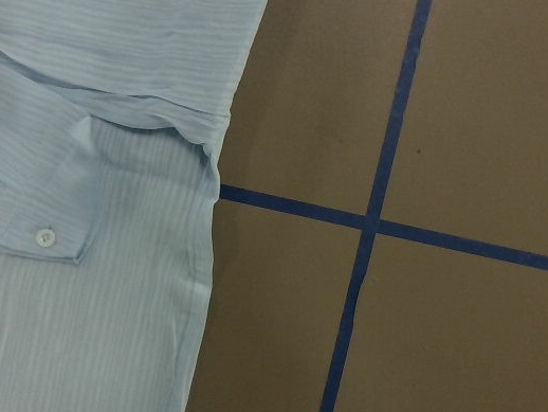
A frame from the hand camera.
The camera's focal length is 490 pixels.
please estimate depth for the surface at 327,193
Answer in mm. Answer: 337 millimeters.
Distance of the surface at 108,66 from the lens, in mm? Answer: 328 millimeters.
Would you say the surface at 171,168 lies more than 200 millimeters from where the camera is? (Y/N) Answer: Y.
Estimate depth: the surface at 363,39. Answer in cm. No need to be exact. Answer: 33 centimeters.
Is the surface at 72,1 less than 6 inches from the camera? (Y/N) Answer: N.
